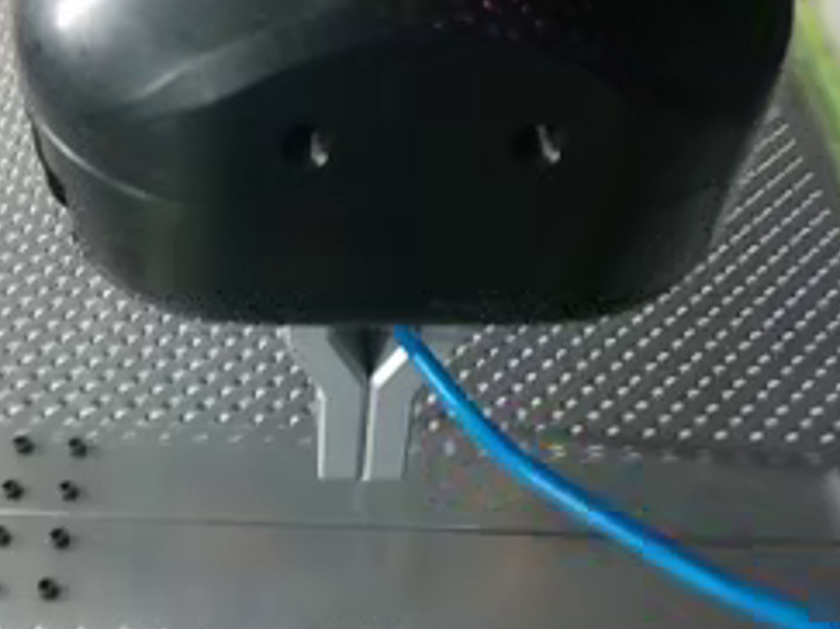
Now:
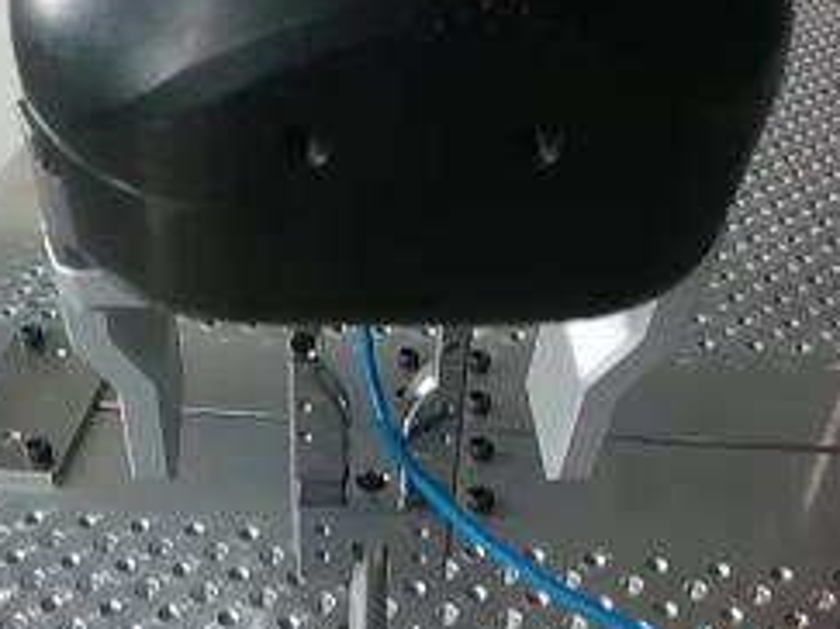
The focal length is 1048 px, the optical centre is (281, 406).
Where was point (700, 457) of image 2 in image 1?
[219, 534]
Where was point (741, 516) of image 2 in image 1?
[232, 589]
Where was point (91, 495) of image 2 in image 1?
out of view
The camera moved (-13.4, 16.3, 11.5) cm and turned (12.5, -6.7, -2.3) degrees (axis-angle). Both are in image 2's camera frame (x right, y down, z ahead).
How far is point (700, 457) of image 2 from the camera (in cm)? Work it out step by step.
Same point in image 1: (219, 534)
Lens distortion: small
Corrected for the turn = (219, 534) rotated by (-12.5, 6.7, 2.3) degrees = (332, 776)
Disparity in x = 332 - 700 = -368 px
Pixels from centre = 332 - 281 = 51 px
Depth = (focal length * move right - pixels from centre * move ahead) / disparity = (1048 * (-13.4) - 51 * 11.5) / (-368) = (-14043.2 - 586.5) / (-368) = -14629.7 / (-368) = 39.8 cm
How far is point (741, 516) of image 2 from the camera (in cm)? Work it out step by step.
Same point in image 1: (232, 589)
Lens distortion: small
Corrected for the turn = (232, 589) rotated by (-12.5, 6.7, 2.3) degrees = (343, 839)
Disparity in x = 343 - 741 = -398 px
Pixels from centre = 343 - 281 = 62 px
Depth = (focal length * move right - pixels from centre * move ahead) / disparity = (1048 * (-13.4) - 62 * 11.5) / (-398) = (-14043.2 - 713) / (-398) = -14756.2 / (-398) = 37.1 cm
